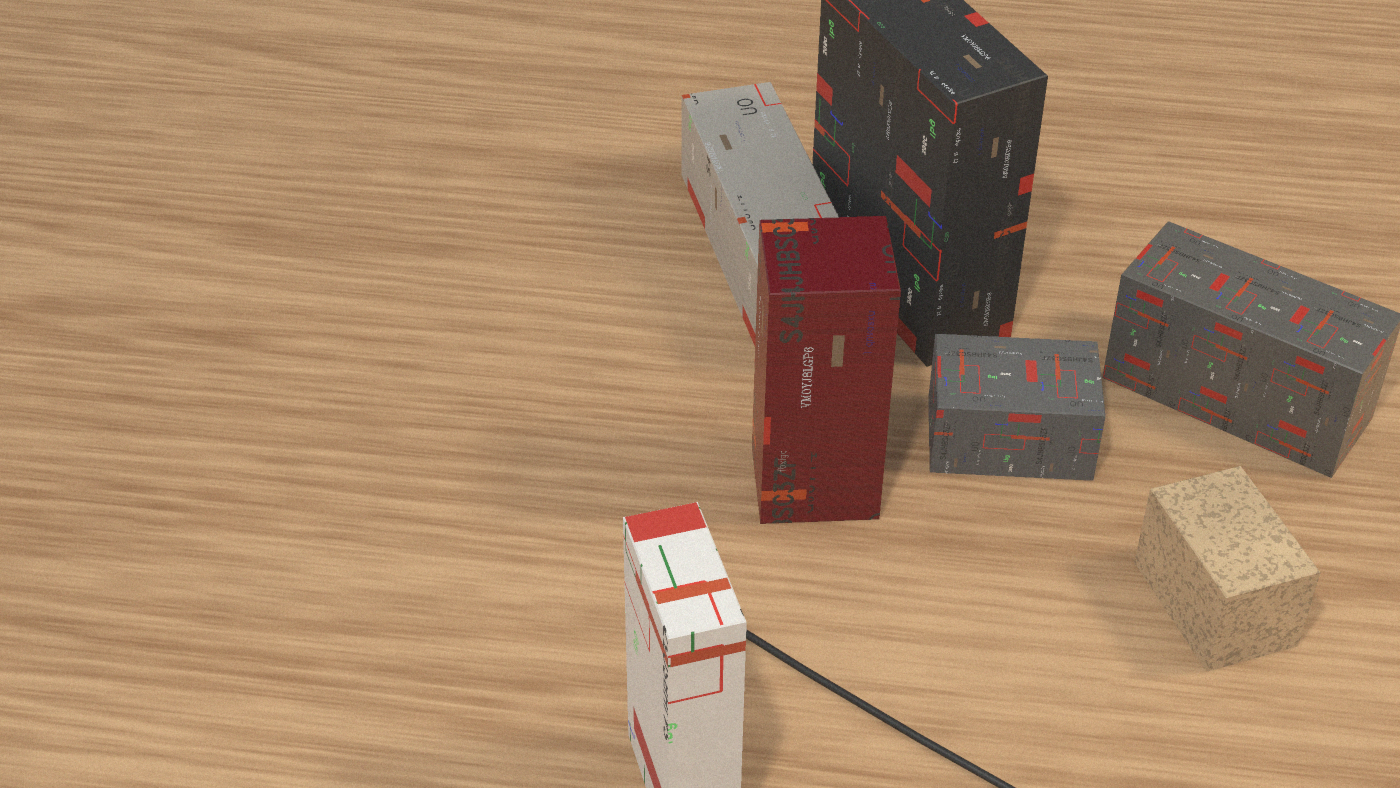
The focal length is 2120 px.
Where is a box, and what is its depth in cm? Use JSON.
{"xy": [1225, 568], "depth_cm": 116.7}
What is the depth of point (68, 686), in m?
1.182
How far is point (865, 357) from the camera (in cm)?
118.9
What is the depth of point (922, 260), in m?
1.338
